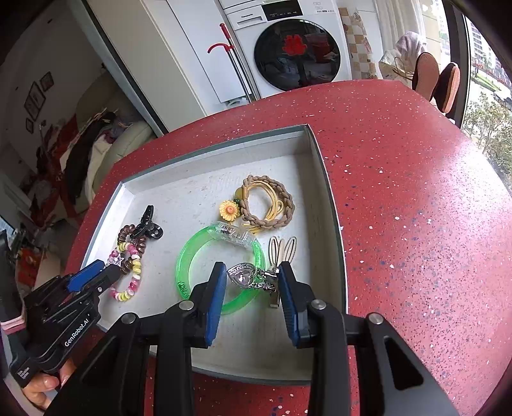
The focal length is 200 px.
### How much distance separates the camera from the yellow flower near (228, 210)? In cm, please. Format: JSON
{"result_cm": 17.3}

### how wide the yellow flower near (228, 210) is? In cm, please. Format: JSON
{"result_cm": 1.8}

